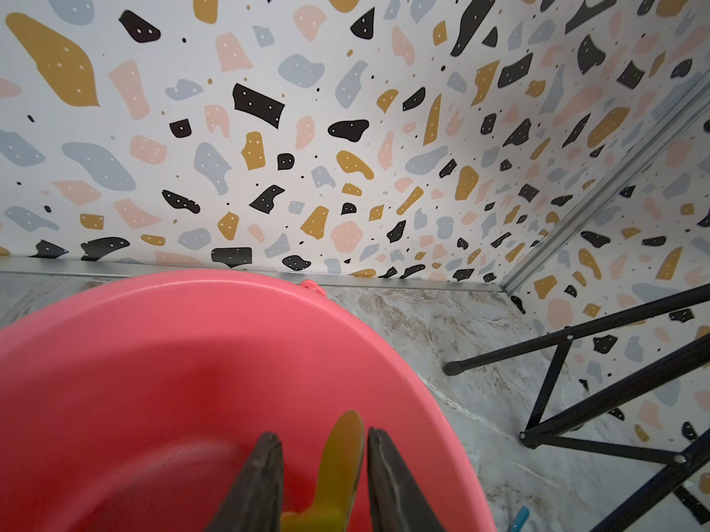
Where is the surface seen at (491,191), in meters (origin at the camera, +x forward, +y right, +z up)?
(0.525, 0.223, 0.115)

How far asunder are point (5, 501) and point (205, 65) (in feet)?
0.96

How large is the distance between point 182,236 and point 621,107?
2.181 ft

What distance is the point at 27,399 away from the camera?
9.7 centimetres

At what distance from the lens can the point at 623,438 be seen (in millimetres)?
536

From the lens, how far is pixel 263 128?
12.25 inches

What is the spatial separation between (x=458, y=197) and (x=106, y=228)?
486 mm

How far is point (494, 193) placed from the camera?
0.53 meters

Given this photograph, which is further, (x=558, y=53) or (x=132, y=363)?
(x=558, y=53)

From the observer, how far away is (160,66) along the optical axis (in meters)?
0.24

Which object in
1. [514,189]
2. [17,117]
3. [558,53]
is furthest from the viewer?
[514,189]

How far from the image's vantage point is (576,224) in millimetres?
663

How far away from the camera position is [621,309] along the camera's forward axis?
2.042 ft

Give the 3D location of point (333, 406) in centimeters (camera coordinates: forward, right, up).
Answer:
(19.0, -1.5, -8.6)

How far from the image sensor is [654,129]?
56.9 centimetres

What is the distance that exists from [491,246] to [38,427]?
0.67 meters

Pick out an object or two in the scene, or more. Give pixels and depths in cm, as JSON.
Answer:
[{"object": "walls", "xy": [320, 137], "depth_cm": 34.5}]

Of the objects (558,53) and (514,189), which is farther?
(514,189)
